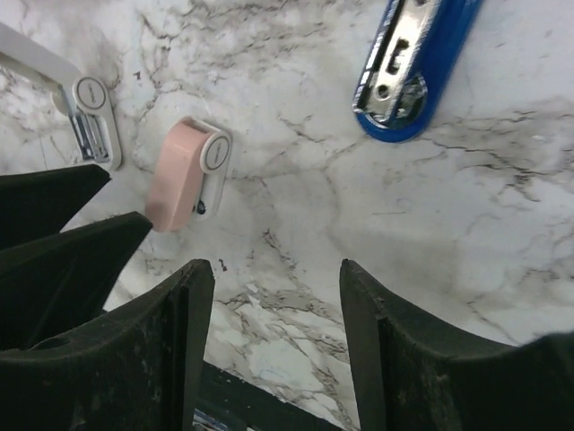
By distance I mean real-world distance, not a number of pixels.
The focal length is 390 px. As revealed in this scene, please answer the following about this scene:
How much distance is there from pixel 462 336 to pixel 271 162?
0.543 feet

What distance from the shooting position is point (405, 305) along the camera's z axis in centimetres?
9.6

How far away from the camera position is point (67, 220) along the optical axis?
8.97 inches

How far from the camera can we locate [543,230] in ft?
0.552

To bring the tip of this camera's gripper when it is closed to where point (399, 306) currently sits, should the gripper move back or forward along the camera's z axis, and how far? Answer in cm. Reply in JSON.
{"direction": "back", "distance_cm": 5.4}

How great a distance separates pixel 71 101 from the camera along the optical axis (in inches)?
10.45

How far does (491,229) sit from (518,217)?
0.012 m

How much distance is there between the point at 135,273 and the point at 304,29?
0.756 ft

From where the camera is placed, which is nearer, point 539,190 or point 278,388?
point 539,190

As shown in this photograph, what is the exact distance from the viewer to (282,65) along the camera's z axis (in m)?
0.204

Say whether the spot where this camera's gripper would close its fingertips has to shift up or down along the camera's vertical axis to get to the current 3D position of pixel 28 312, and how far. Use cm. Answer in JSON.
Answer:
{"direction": "down", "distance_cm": 2.2}

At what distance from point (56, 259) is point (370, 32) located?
17.3 cm

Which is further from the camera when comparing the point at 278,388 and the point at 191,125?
the point at 278,388

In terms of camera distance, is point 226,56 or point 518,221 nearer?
point 518,221

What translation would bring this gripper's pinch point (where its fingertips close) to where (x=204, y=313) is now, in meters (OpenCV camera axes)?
(-0.024, 0.015, -0.013)

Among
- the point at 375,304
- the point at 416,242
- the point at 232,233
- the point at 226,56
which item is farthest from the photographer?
the point at 232,233

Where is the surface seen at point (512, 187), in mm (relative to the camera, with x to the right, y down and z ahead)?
(99, -12, 169)

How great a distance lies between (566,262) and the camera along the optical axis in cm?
16.7

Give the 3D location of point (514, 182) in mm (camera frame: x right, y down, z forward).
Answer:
(99, -14, 168)

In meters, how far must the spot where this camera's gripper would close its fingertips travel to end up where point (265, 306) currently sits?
0.119

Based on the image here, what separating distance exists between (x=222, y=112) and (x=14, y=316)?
0.479 ft

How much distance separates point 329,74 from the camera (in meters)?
0.194

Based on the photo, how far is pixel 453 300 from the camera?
197 millimetres

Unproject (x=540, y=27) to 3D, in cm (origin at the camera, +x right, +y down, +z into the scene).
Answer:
(9.8, -7.2, 14.8)

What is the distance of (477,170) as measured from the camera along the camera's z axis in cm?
17.4

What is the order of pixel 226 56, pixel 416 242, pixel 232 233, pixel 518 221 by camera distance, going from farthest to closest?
pixel 232 233 > pixel 226 56 > pixel 416 242 > pixel 518 221

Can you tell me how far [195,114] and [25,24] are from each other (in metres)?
0.172
